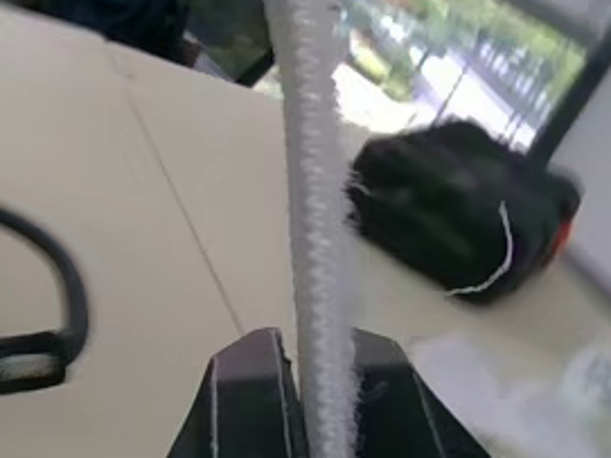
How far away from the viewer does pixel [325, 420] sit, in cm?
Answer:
Roughly 6.8 centimeters.
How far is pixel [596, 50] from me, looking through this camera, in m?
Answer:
It's 0.905 meters away.
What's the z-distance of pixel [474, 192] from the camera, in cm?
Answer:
It's 61.4 centimeters away.
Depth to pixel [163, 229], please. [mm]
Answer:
Close to 487 millimeters.
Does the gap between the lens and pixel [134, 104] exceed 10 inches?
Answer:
Yes
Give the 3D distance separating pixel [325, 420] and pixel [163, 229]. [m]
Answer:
Best guess: 0.427 meters.
